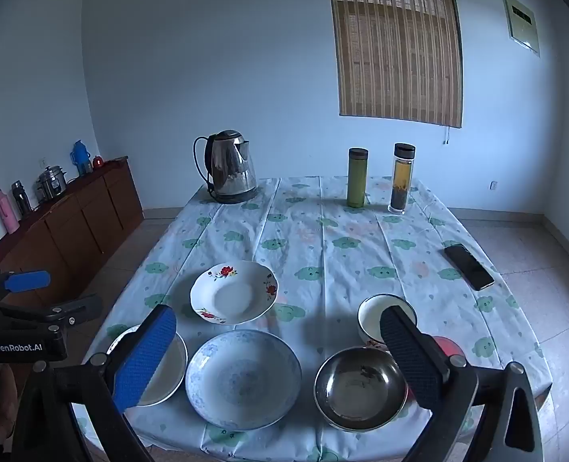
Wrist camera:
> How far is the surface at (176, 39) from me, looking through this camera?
5.0 ft
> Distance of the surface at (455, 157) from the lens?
6.1 ft
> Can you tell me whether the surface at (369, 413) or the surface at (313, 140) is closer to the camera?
The surface at (369, 413)
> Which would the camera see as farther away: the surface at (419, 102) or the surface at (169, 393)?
The surface at (419, 102)
